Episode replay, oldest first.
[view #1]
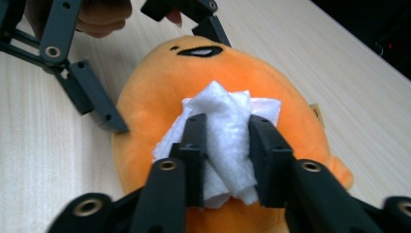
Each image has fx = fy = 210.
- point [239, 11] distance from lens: 379 mm
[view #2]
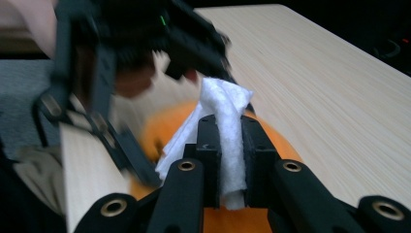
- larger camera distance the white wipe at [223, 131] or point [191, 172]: the white wipe at [223, 131]
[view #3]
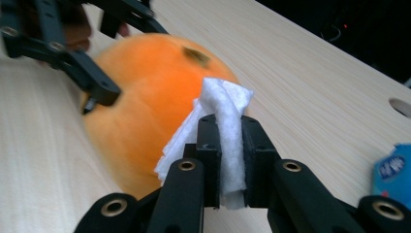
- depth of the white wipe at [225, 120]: 91 mm
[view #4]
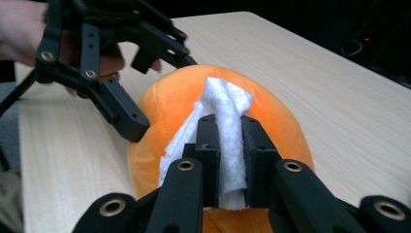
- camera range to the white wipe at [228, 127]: 89 mm
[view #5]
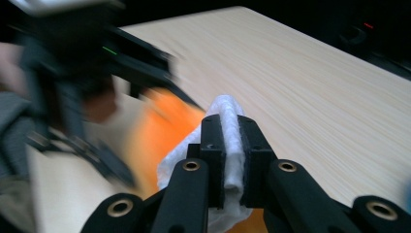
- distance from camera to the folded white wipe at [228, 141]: 87 mm
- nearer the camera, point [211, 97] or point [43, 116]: point [43, 116]
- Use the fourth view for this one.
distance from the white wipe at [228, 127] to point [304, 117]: 256 mm
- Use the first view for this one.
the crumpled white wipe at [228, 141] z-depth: 85 mm
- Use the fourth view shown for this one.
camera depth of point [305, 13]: 1367 mm
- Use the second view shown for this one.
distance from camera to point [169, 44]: 146 mm
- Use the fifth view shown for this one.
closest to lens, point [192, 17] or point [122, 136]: point [122, 136]
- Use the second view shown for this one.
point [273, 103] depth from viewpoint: 310 mm
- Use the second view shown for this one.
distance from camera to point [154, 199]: 63 mm
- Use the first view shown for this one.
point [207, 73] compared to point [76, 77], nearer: point [76, 77]
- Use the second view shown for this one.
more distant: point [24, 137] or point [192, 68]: point [24, 137]
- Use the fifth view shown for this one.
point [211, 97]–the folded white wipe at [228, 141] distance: 250 mm
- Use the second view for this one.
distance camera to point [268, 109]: 300 mm
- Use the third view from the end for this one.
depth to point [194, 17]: 446 mm
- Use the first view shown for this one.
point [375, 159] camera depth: 236 mm
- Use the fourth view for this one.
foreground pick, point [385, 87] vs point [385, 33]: point [385, 87]
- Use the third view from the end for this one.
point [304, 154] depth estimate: 240 mm
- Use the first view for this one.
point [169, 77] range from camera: 119 mm
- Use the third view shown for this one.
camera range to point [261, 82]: 321 mm
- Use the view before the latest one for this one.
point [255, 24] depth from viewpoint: 587 mm
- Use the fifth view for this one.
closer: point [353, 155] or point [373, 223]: point [373, 223]
